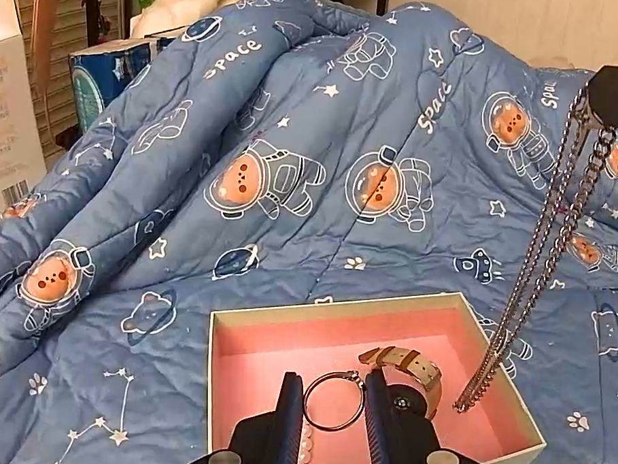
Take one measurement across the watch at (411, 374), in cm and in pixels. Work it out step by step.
Real size ≈ 5.4 cm
Edge pixels: (379, 347), (440, 399)
Apparent size = √((440 − 379)² + (399 − 347)²) = 80 px
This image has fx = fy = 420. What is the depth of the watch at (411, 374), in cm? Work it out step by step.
Depth = focal length × real size ÷ apparent size = 420 × 5.4 ÷ 80 = 28.4 cm
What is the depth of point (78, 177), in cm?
35.7
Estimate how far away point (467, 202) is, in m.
0.47
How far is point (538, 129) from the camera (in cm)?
46.3
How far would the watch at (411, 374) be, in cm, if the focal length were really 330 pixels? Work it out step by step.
Depth = focal length × real size ÷ apparent size = 330 × 5.4 ÷ 80 = 22.3 cm
